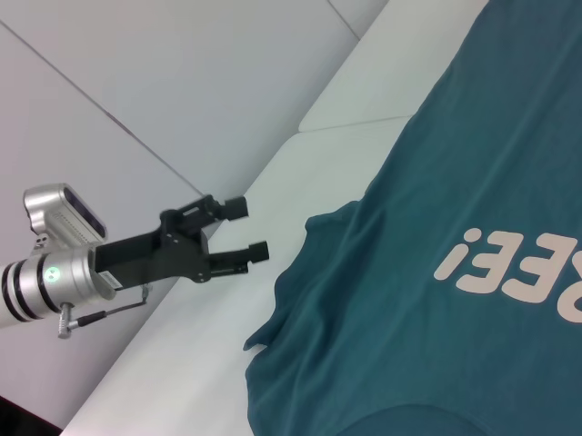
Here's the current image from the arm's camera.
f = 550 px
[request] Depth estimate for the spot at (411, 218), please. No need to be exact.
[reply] about 50 cm
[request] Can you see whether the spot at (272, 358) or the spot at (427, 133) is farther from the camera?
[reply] the spot at (427, 133)
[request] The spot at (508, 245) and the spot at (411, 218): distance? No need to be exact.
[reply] about 11 cm
